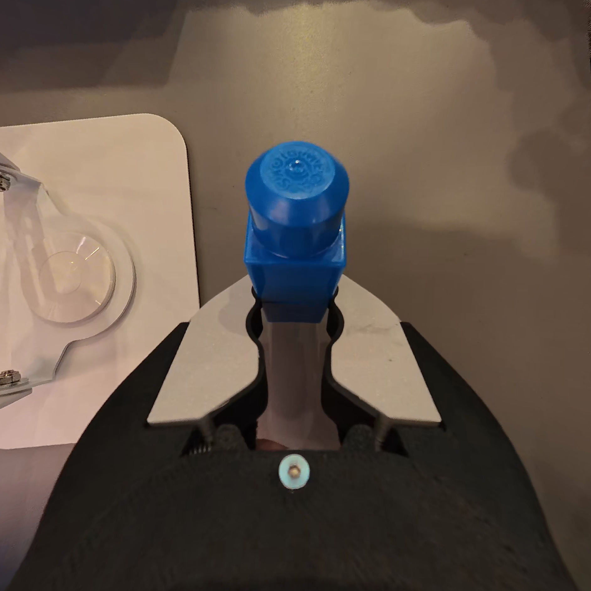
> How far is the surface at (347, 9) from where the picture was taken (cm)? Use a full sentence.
The surface at (347, 9) lies at roughly 18 cm from the camera.
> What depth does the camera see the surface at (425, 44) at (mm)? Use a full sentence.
In camera coordinates, the surface at (425, 44) has a depth of 184 mm.
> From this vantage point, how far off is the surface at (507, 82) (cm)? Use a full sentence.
The surface at (507, 82) is at a depth of 18 cm.
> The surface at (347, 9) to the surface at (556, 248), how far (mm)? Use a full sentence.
A straight line from the surface at (347, 9) to the surface at (556, 248) would be 229 mm long.
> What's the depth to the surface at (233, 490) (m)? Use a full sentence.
The surface at (233, 490) lies at roughly 0.05 m from the camera.
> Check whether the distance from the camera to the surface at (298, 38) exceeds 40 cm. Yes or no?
no
